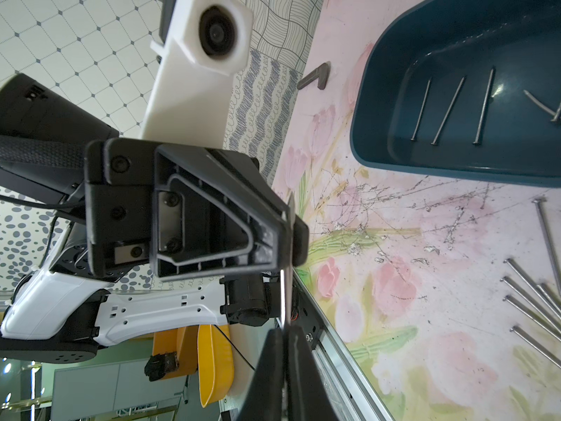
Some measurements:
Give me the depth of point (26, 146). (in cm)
14.1 centimetres
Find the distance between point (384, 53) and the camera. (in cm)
29.4 centimetres
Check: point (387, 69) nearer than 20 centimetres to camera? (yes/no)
No
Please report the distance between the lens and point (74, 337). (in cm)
34.4 centimetres
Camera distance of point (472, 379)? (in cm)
22.3 centimetres
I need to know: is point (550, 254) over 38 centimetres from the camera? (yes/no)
No
